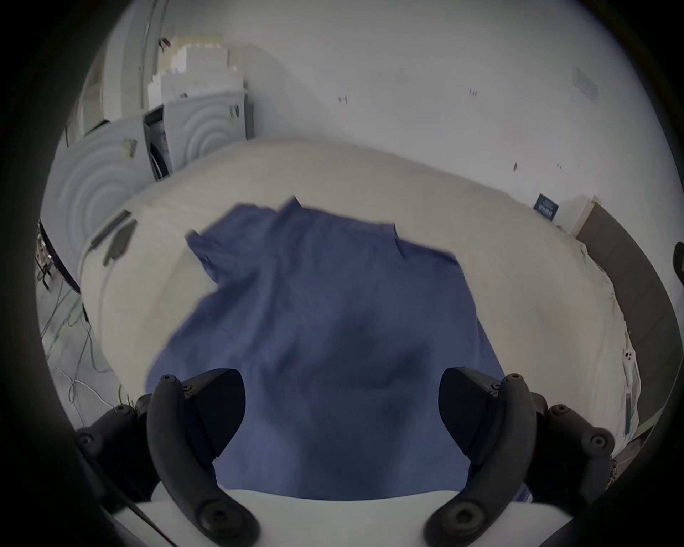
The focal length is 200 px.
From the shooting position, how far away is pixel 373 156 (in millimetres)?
767

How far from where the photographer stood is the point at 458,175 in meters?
0.795

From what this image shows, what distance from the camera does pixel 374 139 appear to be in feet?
3.008

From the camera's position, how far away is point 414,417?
0.156 m

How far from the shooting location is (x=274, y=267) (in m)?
0.271

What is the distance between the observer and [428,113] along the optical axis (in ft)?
2.393

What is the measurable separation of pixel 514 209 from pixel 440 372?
85.1 cm

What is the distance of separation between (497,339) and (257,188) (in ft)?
1.855

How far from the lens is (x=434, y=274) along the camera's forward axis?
29.2 centimetres

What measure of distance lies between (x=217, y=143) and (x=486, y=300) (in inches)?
51.88

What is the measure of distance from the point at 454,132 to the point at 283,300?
3.583 ft

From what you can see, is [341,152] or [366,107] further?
[366,107]

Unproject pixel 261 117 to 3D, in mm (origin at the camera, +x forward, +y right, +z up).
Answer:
(999, -534, 1032)

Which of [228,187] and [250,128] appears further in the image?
[250,128]

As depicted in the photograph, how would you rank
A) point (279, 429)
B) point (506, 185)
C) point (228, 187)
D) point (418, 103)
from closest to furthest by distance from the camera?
point (279, 429) → point (228, 187) → point (418, 103) → point (506, 185)

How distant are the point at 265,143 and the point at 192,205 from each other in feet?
2.087

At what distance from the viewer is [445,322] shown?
236mm

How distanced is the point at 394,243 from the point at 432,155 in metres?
0.868

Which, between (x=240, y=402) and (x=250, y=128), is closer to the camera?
(x=240, y=402)

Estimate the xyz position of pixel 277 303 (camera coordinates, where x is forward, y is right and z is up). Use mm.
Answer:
(233, -78, -35)

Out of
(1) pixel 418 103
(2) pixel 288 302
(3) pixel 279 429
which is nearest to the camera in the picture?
(3) pixel 279 429

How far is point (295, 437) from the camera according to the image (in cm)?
13.8

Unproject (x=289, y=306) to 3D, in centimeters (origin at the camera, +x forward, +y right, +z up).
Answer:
(23.2, -6.3, -3.8)
